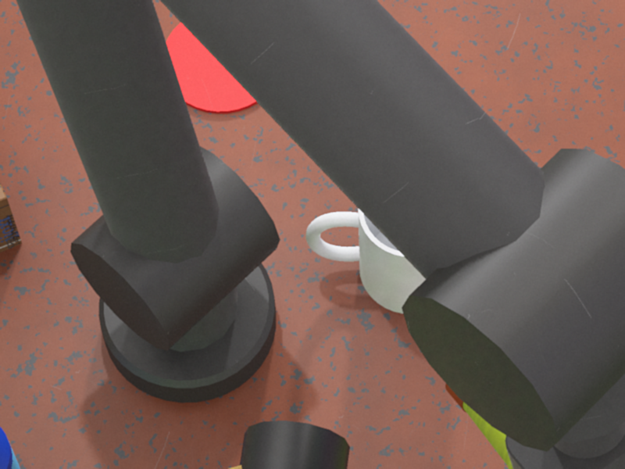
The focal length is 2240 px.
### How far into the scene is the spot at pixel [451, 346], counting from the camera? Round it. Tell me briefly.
About 1.0 meters from the camera.

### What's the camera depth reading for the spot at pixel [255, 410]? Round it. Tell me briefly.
1.5 meters, roughly.

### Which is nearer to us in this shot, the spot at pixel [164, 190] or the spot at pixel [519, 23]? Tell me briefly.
The spot at pixel [164, 190] is in front.

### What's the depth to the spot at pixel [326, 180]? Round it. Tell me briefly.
That's 1.6 meters.

